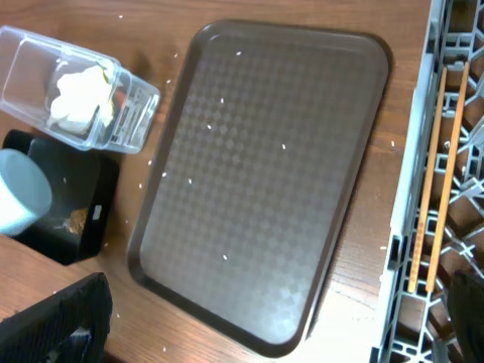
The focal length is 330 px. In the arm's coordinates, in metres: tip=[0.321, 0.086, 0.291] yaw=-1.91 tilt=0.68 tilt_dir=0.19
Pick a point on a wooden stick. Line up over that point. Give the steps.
Wooden stick: at (445, 197)
Going straight down, the gripper lands at: (384, 247)
Error right in the image ≈ 0.063 m
Error up in the image ≈ 0.053 m
Image right, in the arm's axes = (cos(yaw), sin(yaw)) = (cos(-1.91), sin(-1.91)) = (-0.333, -0.943)
Image up, in the arm's axes = (-sin(yaw), cos(yaw)) = (0.943, -0.333)
Move = error right * image right + error up * image up = 0.063 * (-0.333, -0.943) + 0.053 * (0.943, -0.333) = (0.029, -0.077) m
New position = tip + move = (0.321, 0.086) + (0.029, -0.077) = (0.350, 0.009) m
Length of the move = sqrt(0.029^2 + (-0.077)^2) = 0.082 m
Already lined up (within 0.02 m)? 0.082 >= 0.02, so no
